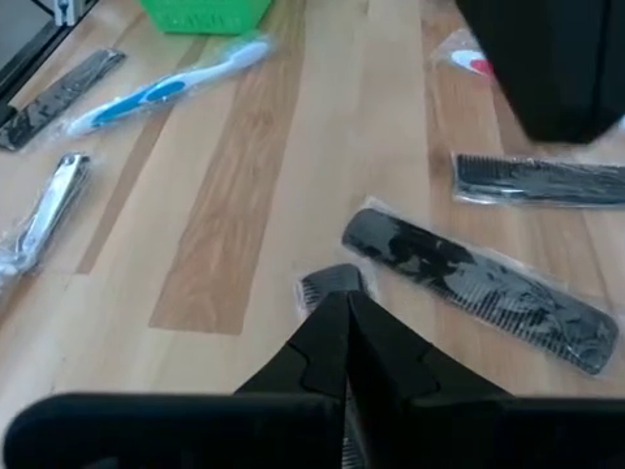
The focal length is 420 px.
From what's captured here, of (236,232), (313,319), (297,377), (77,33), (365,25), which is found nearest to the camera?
(297,377)

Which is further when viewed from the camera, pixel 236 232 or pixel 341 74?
pixel 341 74

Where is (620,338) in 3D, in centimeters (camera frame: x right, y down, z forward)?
(13.0, 4.4, 17.9)

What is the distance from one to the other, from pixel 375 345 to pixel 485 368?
12.4cm

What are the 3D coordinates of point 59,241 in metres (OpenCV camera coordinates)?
(-0.144, 0.004, 0.238)

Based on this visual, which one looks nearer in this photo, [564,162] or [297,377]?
[297,377]

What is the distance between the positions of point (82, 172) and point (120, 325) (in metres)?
0.114

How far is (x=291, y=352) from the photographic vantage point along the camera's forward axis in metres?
0.071

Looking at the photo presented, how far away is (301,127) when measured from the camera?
0.280 meters

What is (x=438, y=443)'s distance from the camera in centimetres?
5.0

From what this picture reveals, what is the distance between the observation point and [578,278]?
19.7cm

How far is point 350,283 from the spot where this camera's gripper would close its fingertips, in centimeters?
9.7

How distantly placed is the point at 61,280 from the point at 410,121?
225 millimetres

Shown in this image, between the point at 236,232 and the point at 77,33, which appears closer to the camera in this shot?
the point at 236,232

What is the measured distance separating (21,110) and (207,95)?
0.475ft

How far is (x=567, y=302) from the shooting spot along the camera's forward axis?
0.618ft

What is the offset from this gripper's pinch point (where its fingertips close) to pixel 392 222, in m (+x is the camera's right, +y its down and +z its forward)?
(0.033, -0.026, 0.116)

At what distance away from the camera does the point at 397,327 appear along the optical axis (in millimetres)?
82

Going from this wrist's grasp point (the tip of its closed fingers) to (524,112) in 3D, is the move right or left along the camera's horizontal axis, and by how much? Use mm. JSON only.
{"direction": "right", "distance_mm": 23}

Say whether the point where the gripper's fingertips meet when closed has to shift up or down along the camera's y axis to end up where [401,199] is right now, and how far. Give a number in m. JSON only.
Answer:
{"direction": "up", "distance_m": 0.038}

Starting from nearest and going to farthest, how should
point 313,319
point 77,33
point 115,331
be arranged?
point 313,319 → point 115,331 → point 77,33

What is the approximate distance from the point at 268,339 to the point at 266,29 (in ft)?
0.927

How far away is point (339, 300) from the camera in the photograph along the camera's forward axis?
0.319ft

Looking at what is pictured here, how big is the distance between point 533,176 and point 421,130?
71 millimetres

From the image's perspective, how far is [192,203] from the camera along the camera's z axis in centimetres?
24.7

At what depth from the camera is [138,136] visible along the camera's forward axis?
0.948 ft

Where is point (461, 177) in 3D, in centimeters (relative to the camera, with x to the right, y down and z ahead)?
(8.4, -3.2, 24.0)
